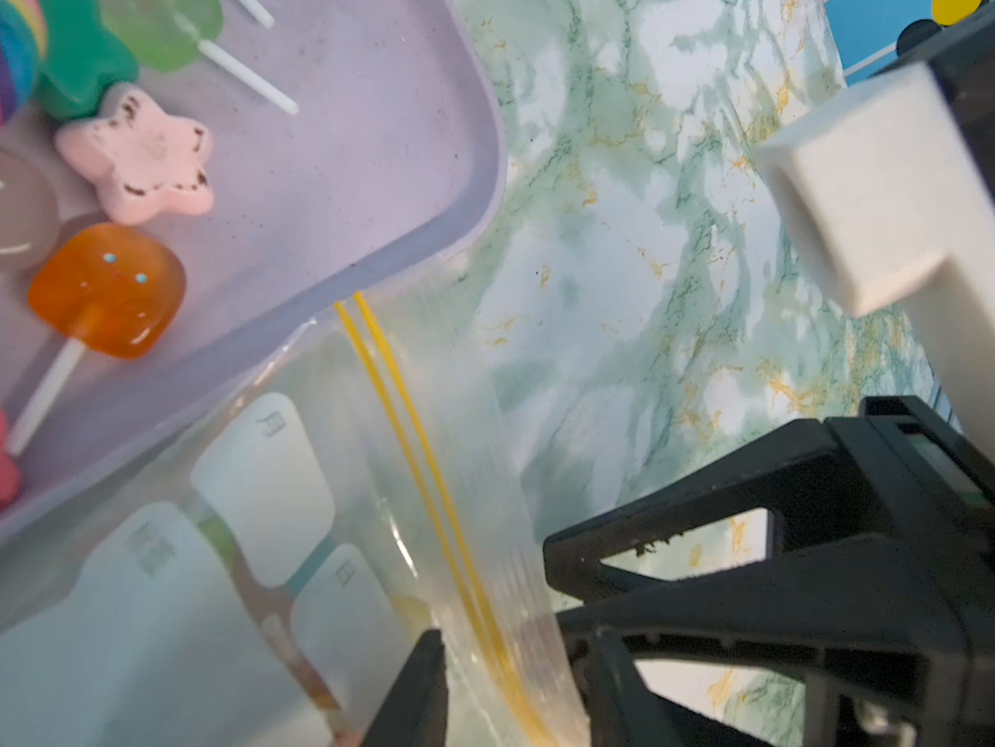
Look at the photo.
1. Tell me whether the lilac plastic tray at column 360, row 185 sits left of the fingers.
Yes.
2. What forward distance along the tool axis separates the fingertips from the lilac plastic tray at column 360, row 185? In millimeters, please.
Around 79 mm.
